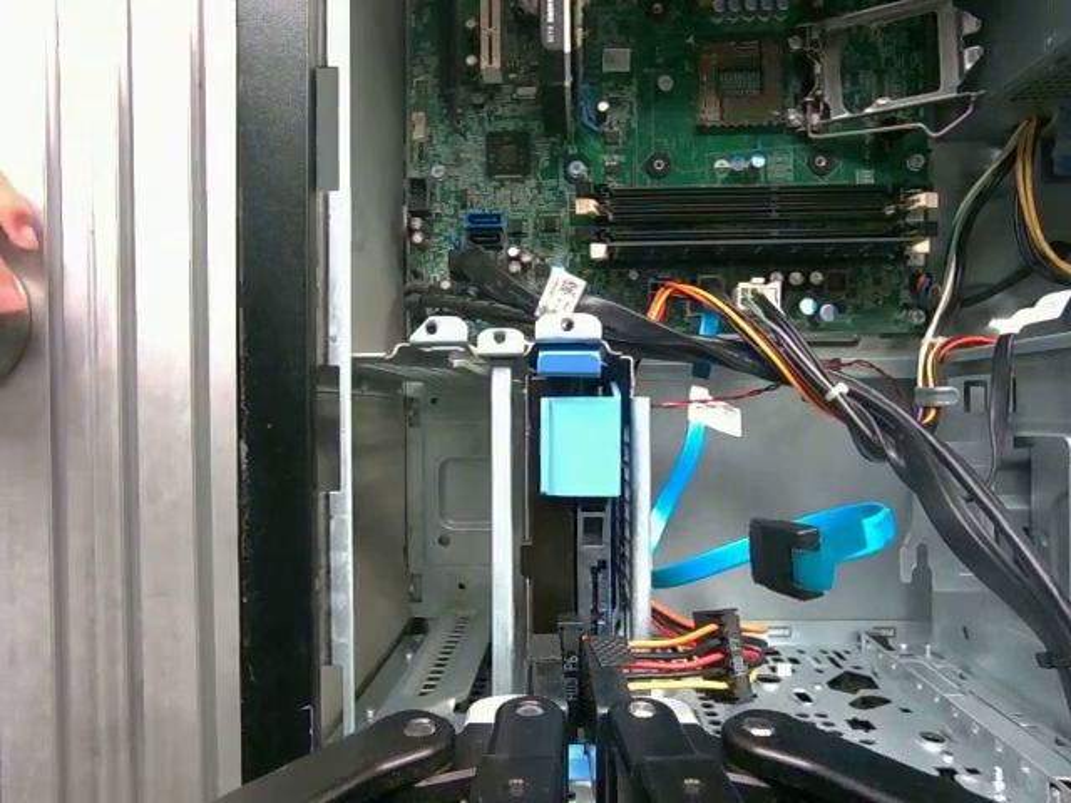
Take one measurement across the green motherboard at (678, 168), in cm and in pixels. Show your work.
Real span ≈ 24.3 cm
Opposite edges: (409, 168), (927, 168)
Apparent span = 927 − 409 = 518 px
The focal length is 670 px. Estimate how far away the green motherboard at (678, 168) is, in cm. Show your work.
Distance from the camera = focal length × real span ÷ apparent span = 670 × 24.3 ÷ 518 = 31.4 cm
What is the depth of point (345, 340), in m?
0.168
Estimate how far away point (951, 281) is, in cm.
29.7
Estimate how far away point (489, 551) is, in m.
0.331
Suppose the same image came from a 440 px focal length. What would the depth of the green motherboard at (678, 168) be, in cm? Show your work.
Distance from the camera = focal length × real span ÷ apparent span = 440 × 24.3 ÷ 518 = 20.6 cm
